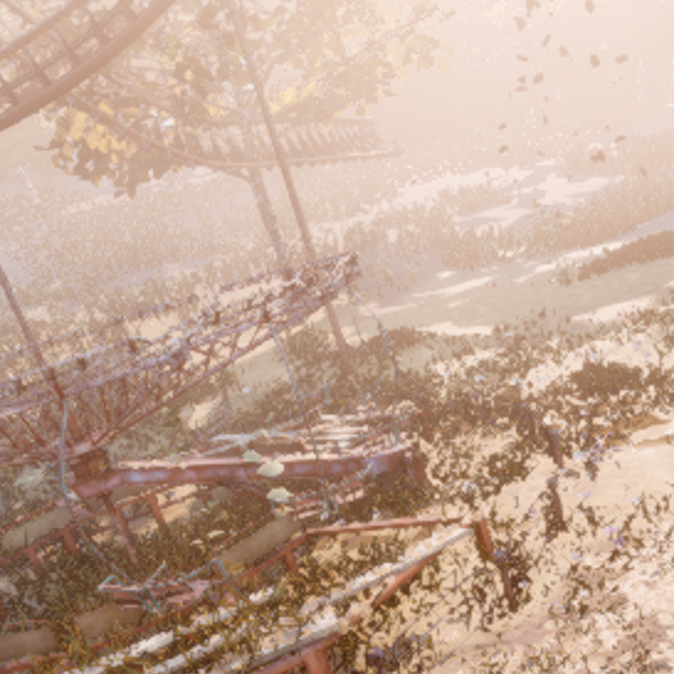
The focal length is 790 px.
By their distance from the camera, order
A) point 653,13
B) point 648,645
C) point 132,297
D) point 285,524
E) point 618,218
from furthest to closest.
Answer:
point 653,13 > point 132,297 > point 618,218 > point 285,524 > point 648,645

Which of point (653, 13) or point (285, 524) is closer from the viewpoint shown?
point (285, 524)

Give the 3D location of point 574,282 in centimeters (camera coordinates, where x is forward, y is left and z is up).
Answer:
(2620, -789, 166)

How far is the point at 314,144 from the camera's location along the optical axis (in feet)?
129

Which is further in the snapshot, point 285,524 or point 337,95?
point 337,95

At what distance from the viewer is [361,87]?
115ft

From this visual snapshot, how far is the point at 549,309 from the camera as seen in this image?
24021 millimetres

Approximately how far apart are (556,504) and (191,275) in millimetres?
38458

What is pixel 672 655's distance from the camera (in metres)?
6.56

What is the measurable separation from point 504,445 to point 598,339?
6.30 meters

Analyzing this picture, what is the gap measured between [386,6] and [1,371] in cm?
2291

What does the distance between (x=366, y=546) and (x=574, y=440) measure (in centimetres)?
426

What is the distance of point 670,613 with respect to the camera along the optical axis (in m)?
7.25

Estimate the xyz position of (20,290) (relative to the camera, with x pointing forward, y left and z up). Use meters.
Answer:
(49.70, 17.89, 2.10)

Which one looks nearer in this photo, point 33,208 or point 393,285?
point 393,285

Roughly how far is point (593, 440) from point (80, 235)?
5416cm

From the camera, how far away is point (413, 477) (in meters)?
13.3

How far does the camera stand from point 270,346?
109ft

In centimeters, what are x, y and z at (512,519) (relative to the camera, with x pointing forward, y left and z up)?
(1053, -245, -254)

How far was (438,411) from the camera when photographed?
55.0 ft

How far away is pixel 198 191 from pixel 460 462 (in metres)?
68.0

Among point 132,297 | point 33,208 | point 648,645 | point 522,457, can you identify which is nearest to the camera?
point 648,645

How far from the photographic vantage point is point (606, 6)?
83401mm
